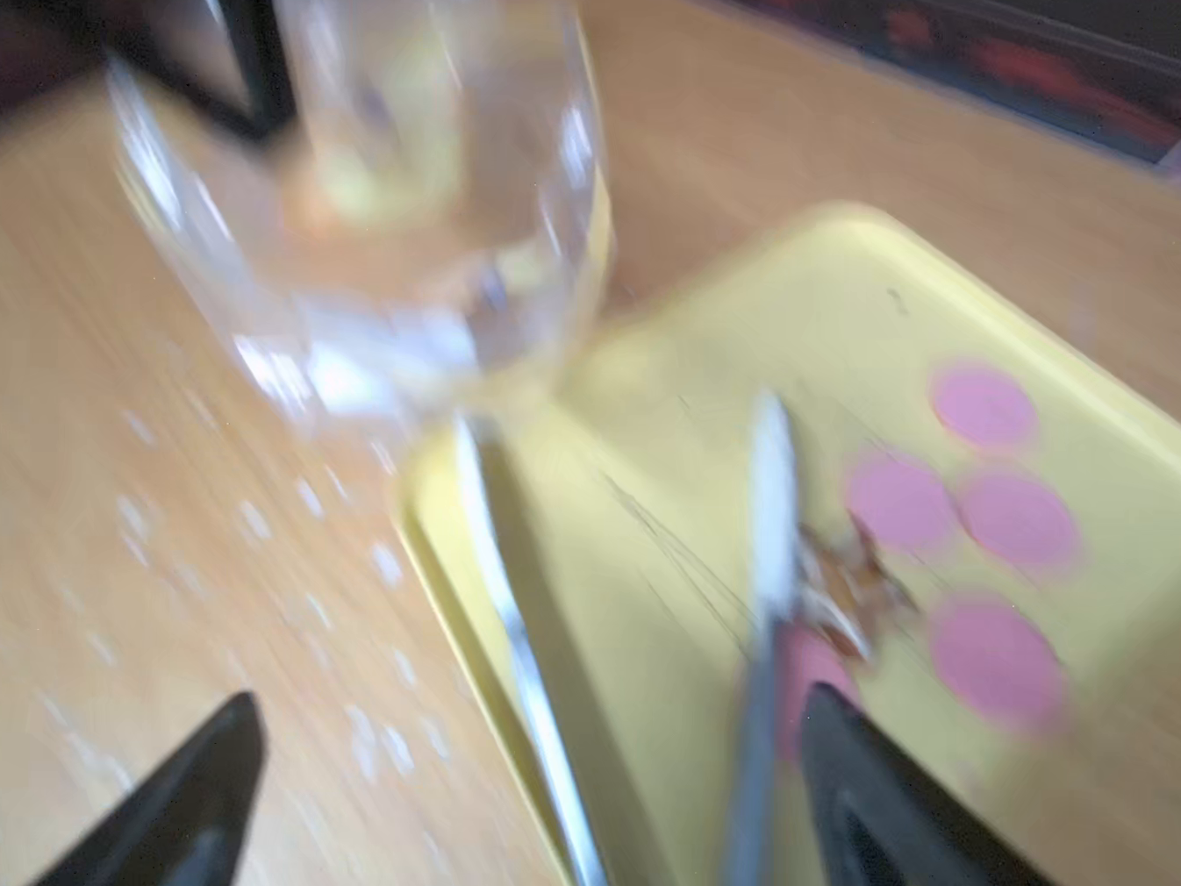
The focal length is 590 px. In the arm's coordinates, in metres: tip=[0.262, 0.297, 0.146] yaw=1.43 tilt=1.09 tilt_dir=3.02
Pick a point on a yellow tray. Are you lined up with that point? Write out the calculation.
Yellow tray: at (715, 298)
Where the gripper would land if lowered vertically: (533, 782)
Offset right in the image ≈ 0.097 m
Offset up in the image ≈ 0.204 m
Image right, in the arm's axes = (cos(yaw), sin(yaw)) = (cos(1.43), sin(1.43)) = (0.140, 0.990)
Image up, in the arm's axes = (-sin(yaw), cos(yaw)) = (-0.990, 0.140)
Move = offset right * image right + offset up * image up = 0.097 * (0.140, 0.990) + 0.204 * (-0.990, 0.140) = (-0.188, 0.125) m
Target = tip + move = (0.262, 0.297) + (-0.188, 0.125) = (0.074, 0.422) m
Distance to move = sqrt((-0.188)^2 + 0.125^2) = 0.226 m
Lined up (within 0.02 m)? 0.226 >= 0.02, so no
